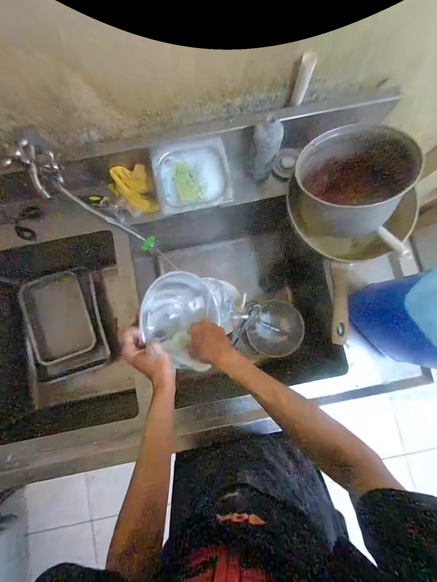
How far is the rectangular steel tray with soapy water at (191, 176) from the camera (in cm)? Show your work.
Edges: (154, 182), (229, 167)
Physical span ≈ 18.4 cm
Span in pixels = √((229 - 154)² + (182 - 167)²) = 76 px
Focal length ≈ 240 px
Depth = focal length · physical span / span in pixels = 240 · 18.4 / 76 = 58.1 cm
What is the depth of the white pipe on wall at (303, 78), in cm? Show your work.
Edges: (311, 51), (293, 106)
Physical span ≈ 12.6 cm
Span in pixels = √((311 - 293)² + (106 - 51)²) = 58 px
Depth = focal length · physical span / span in pixels = 240 · 12.6 / 58 = 52.1 cm
